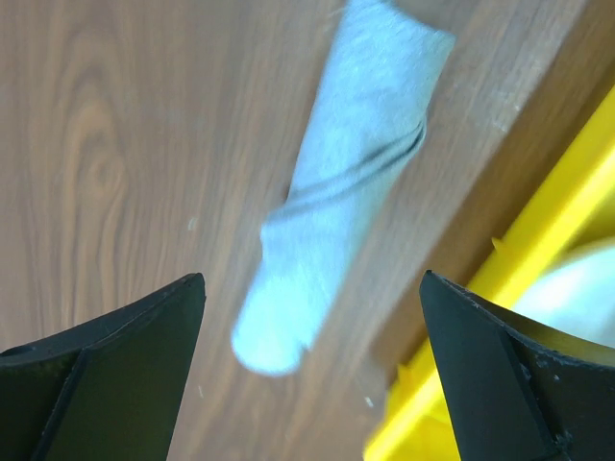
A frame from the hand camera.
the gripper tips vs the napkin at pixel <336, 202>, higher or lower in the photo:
lower
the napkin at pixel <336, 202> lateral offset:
0.013 meters to the right
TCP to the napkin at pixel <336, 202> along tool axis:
0.065 meters
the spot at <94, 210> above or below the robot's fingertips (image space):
above
